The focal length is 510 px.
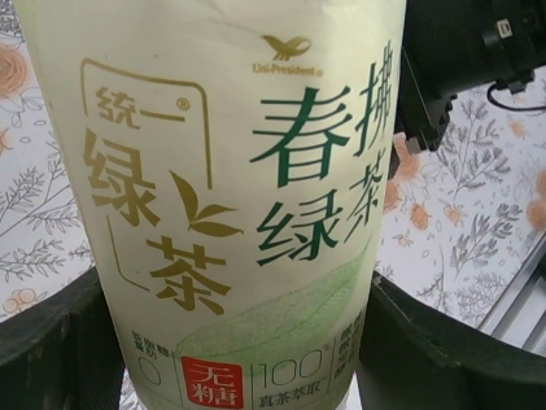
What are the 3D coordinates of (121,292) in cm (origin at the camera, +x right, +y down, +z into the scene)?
(-2.9, 1.7, 9.4)

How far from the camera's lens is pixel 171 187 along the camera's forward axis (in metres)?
0.072

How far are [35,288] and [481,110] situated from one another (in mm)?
433

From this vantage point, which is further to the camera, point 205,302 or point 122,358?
point 122,358

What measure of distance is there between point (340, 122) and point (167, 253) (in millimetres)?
34

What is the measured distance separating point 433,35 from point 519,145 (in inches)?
12.74

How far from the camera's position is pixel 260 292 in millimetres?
84

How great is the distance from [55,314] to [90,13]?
5.7 cm

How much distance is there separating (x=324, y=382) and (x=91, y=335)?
0.050 meters

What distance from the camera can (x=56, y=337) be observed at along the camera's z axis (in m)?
0.084

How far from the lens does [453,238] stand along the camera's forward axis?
45.2 cm

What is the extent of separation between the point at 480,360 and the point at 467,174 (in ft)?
1.414

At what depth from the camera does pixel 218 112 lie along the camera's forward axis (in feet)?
0.212

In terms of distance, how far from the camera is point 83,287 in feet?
0.361

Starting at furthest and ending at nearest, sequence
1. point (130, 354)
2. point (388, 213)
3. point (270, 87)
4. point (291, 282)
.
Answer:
point (388, 213) → point (130, 354) → point (291, 282) → point (270, 87)

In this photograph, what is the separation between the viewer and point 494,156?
0.503 metres

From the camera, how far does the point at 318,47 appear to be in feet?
0.208

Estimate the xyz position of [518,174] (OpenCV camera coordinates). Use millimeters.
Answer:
(237, -30, 509)

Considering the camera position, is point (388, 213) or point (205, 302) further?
point (388, 213)

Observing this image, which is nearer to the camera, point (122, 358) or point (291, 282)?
point (291, 282)

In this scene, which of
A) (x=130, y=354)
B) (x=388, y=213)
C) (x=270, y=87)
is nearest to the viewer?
(x=270, y=87)

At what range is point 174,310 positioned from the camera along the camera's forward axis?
0.291ft

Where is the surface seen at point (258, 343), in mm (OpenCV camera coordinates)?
(-3, 25, 92)
